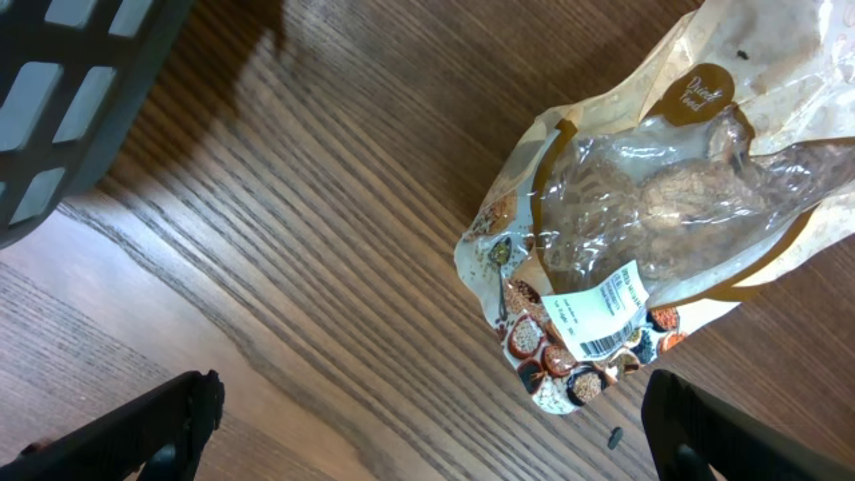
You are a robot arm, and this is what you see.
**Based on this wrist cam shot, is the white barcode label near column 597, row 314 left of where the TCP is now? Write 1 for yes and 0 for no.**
0

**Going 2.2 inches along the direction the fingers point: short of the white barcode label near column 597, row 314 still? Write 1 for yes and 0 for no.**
1

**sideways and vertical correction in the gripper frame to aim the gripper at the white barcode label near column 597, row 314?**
right: 2.7 inches, then down: 1.2 inches

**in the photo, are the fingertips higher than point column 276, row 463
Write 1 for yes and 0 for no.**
1

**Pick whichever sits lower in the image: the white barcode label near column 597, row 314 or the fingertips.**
the fingertips

